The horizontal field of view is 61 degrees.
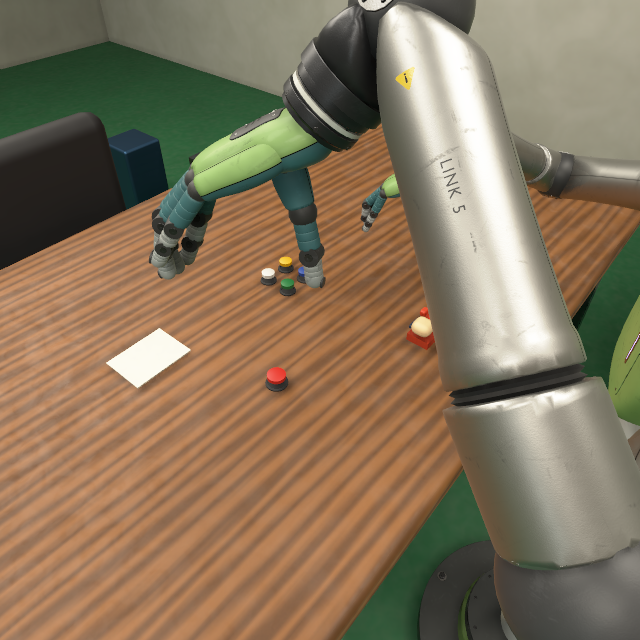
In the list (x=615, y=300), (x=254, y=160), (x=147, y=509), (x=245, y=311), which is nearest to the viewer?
(x=254, y=160)

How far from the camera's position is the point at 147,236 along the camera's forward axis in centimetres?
141.3

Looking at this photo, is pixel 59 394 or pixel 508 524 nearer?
pixel 508 524

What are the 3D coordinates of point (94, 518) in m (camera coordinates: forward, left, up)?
(0.840, 0.347, -0.306)

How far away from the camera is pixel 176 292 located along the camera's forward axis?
4.085 feet

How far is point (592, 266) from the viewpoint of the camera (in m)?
1.327

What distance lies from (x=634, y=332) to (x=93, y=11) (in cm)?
605.3

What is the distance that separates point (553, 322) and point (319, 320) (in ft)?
3.043

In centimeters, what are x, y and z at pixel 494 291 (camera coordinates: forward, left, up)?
(25.8, -8.3, 1.3)

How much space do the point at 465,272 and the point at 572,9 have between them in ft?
10.655

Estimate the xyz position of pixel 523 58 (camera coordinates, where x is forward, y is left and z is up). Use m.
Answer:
(3.095, -1.154, 1.483)

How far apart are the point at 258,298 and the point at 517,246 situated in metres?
0.997

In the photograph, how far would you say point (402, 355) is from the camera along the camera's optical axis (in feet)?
3.614

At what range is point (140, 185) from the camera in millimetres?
2889

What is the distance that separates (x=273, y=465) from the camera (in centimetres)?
91.1

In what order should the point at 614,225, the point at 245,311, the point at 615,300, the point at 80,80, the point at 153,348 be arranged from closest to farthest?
the point at 153,348
the point at 245,311
the point at 614,225
the point at 615,300
the point at 80,80

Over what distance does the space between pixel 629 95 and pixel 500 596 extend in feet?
10.739

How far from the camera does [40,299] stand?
4.017ft

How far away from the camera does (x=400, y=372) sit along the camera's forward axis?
1.067 metres

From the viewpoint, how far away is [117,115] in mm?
4129

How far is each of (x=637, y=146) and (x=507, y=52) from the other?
0.895 metres

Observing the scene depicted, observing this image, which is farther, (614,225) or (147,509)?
(614,225)

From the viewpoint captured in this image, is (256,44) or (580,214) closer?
(580,214)
